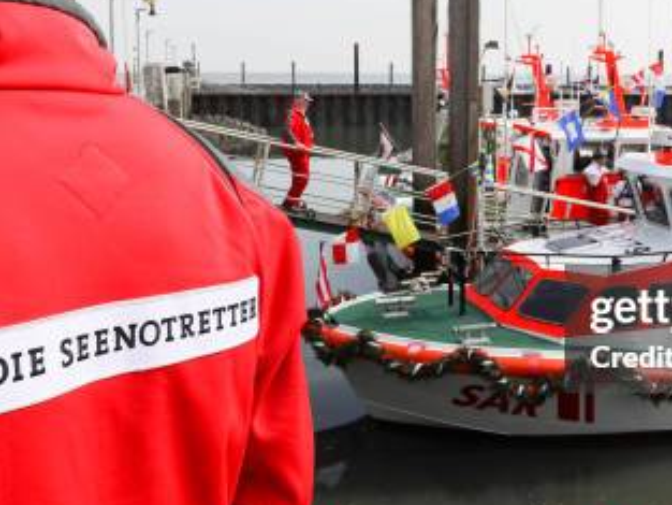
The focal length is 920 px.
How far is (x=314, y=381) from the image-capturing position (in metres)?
10.7

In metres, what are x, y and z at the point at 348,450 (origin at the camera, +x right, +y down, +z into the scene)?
(0.14, 1.89, 9.08)

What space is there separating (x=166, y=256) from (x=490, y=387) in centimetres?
778

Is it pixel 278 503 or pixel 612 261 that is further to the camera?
pixel 612 261

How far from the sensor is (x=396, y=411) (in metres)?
9.07

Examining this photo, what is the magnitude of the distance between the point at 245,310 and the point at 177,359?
0.40 ft

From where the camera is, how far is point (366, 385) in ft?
29.7

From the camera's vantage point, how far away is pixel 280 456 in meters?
1.19

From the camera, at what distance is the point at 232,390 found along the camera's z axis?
1.00 metres

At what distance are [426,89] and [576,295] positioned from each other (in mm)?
5318

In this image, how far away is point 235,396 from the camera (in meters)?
1.01

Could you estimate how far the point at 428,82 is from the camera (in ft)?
42.8

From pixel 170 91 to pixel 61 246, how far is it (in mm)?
20049

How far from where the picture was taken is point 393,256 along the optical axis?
15677 millimetres

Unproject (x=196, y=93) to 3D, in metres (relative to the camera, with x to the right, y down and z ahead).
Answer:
(-5.60, -6.46, 37.85)

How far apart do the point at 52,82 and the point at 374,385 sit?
8265 millimetres

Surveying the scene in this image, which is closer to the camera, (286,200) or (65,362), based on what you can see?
(65,362)

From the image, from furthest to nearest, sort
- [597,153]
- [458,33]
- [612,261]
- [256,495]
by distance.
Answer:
[597,153]
[458,33]
[612,261]
[256,495]

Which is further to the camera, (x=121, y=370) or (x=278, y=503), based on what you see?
(x=278, y=503)

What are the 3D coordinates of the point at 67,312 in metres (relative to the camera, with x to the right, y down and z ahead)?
(-0.23, 0.05, 0.84)

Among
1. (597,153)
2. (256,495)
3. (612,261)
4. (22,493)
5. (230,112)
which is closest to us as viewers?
(22,493)

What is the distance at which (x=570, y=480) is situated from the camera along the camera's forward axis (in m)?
8.18

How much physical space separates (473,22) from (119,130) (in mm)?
10547
